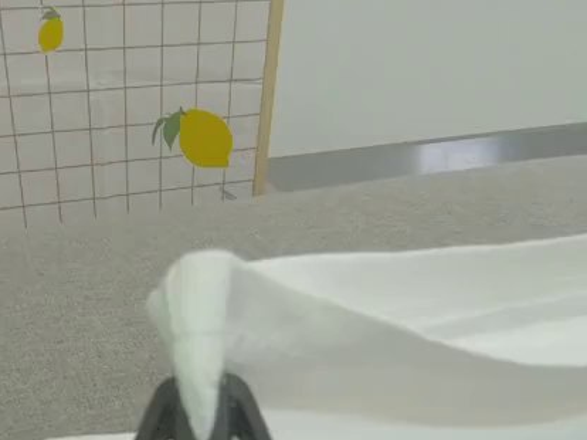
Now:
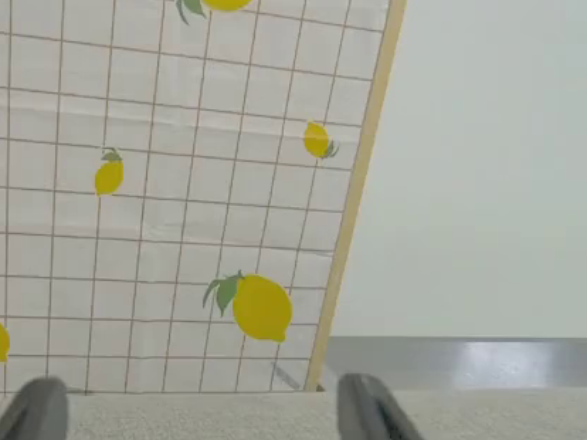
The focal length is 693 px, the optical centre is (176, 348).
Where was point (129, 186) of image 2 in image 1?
[71, 41]
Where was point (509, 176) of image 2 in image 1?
out of view
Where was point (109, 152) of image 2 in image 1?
[48, 11]
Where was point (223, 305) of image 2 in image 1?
[170, 141]
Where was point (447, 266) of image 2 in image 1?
[374, 77]
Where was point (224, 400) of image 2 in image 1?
[164, 213]
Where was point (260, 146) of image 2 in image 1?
out of view
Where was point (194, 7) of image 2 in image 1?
out of view
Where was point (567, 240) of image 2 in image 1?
[485, 38]
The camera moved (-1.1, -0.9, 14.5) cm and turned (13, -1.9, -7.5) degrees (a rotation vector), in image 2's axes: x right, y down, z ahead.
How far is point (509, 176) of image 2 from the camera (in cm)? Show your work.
In image 1: out of view, so can't triangulate
Estimated depth ≈ 106.0 cm
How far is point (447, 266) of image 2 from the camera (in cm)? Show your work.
In image 1: (374, 77)
Lens distortion: small
With the camera's turn undone = (374, 77) rotated by (-13, 1.9, 7.5) degrees = (410, 272)
Shift in x = 410 - 447 = -37 px
Pixels from centre = 410 - 176 = 234 px
Depth = (focal length × move right - pixels from centre × move ahead) / shift = (693 × (-1.1) - 234 × 14.5) / (-37) = (-762.3 - 3393) / (-37) = -4155.3 / (-37) = 112.3 cm
